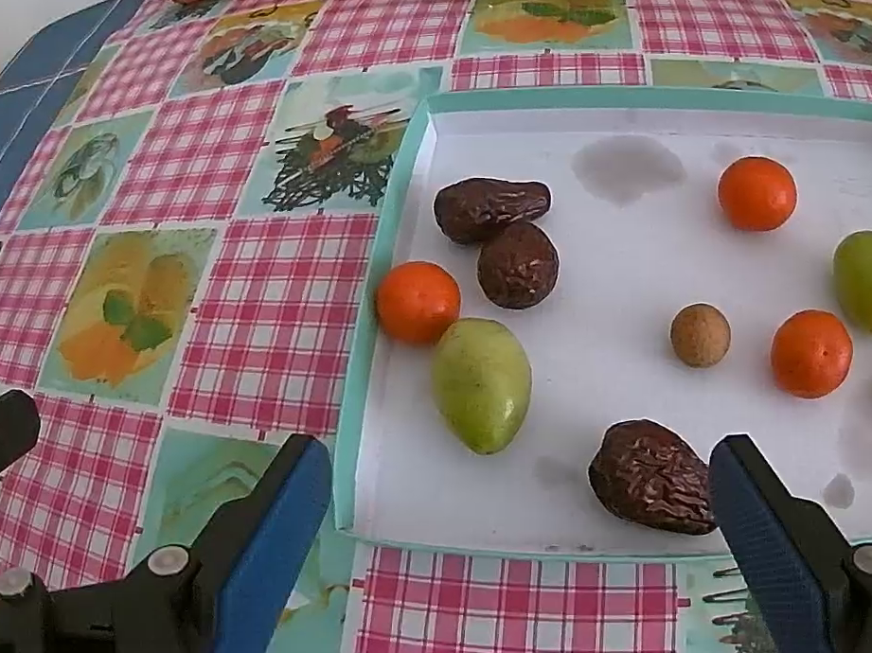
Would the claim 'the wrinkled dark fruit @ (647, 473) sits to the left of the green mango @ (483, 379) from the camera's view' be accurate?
No.
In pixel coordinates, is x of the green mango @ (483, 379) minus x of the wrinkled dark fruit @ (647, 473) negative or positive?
Negative.
